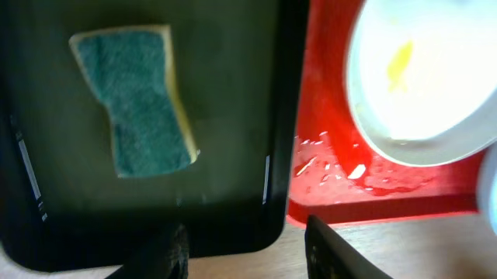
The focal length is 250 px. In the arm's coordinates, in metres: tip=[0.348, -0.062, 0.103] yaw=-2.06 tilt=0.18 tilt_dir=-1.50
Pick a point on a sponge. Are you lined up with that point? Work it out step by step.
Sponge: pixel (123, 54)
Going straight down, the gripper lands at: (226, 133)
Error right in the image ≈ -0.059 m
Error up in the image ≈ 0.060 m
Image right, in the arm's axes = (cos(yaw), sin(yaw)) = (cos(-2.06), sin(-2.06)) = (-0.470, -0.883)
Image up, in the arm's axes = (-sin(yaw), cos(yaw)) = (0.883, -0.470)
Move = error right × image right + error up × image up = -0.059 × (-0.470, -0.883) + 0.060 × (0.883, -0.470) = (0.081, 0.024) m
Target = tip + move = (0.348, -0.062) + (0.081, 0.024) = (0.429, -0.038) m
Length of the move = √(0.081² + 0.024²) = 0.084 m
Lined up (within 0.02 m)? 0.084 ≥ 0.02, so no
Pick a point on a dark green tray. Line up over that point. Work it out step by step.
Dark green tray: pixel (78, 228)
Going straight down, the gripper lands at: (226, 133)
Error right in the image ≈ -0.123 m
Error up in the image ≈ -0.076 m
Image right, in the arm's axes = (cos(yaw), sin(yaw)) = (cos(-2.06), sin(-2.06)) = (-0.470, -0.883)
Image up, in the arm's axes = (-sin(yaw), cos(yaw)) = (0.883, -0.470)
Move = error right × image right + error up × image up = -0.123 × (-0.470, -0.883) + (-0.076) × (0.883, -0.470) = (-0.009, 0.144) m
Target = tip + move = (0.348, -0.062) + (-0.009, 0.144) = (0.339, 0.082) m
Length of the move = √((-0.009)² + 0.144²) = 0.144 m
Lined up to begin with (within 0.02 m)? 0.144 ≥ 0.02, so no
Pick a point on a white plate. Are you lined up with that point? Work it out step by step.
White plate: pixel (422, 59)
Going straight down, the gripper lands at: (226, 133)
Error right in the image ≈ 0.160 m
Error up in the image ≈ 0.058 m
Image right, in the arm's axes = (cos(yaw), sin(yaw)) = (cos(-2.06), sin(-2.06)) = (-0.470, -0.883)
Image up, in the arm's axes = (-sin(yaw), cos(yaw)) = (0.883, -0.470)
Move = error right × image right + error up × image up = 0.160 × (-0.470, -0.883) + 0.058 × (0.883, -0.470) = (-0.024, -0.169) m
Target = tip + move = (0.348, -0.062) + (-0.024, -0.169) = (0.324, -0.231) m
Length of the move = √((-0.024)² + (-0.169)²) = 0.171 m
Lined up (within 0.02 m)? 0.171 ≥ 0.02, so no
